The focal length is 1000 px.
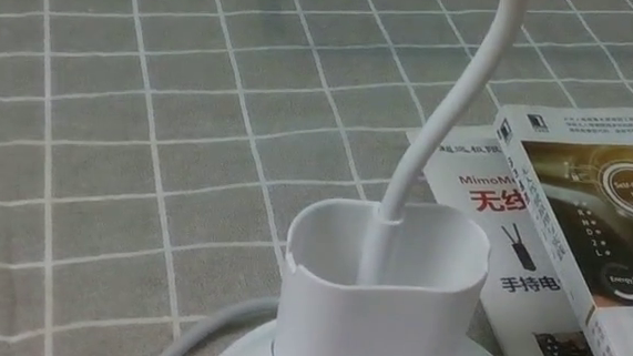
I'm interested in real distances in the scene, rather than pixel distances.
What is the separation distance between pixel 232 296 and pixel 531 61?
263mm

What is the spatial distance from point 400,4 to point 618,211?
24.0 centimetres

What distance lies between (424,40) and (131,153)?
0.20 metres

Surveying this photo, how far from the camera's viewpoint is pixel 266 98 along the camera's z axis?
54.6 centimetres

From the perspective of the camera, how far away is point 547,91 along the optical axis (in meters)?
0.58

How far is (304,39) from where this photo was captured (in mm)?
594

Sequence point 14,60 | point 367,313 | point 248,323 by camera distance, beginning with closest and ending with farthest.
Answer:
point 367,313 → point 248,323 → point 14,60

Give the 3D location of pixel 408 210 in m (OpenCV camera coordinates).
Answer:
(0.033, 0.012, 0.358)

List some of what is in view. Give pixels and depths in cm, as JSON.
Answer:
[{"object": "lamp", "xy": [379, 313], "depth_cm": 34.0}]

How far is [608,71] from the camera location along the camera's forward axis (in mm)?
602

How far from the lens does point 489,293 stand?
17.46 inches

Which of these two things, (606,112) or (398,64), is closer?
(606,112)

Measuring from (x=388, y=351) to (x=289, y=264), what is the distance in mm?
47

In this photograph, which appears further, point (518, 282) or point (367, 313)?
point (518, 282)

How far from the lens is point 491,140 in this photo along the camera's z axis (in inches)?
20.95

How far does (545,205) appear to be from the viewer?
17.52 inches

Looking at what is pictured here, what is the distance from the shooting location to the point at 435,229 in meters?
0.36

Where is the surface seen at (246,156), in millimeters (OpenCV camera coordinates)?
(-34, -11, 507)
